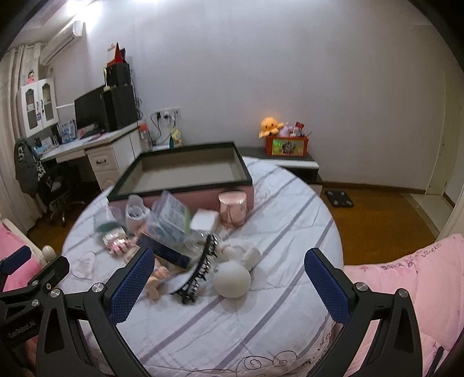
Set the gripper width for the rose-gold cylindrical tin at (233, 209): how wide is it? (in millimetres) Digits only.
45
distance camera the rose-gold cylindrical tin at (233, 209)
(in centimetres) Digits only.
28.0
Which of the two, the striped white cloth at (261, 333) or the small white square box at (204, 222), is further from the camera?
small white square box
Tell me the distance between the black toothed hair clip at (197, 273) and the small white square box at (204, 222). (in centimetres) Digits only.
9.8
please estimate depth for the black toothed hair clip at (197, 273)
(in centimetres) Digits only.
20.0
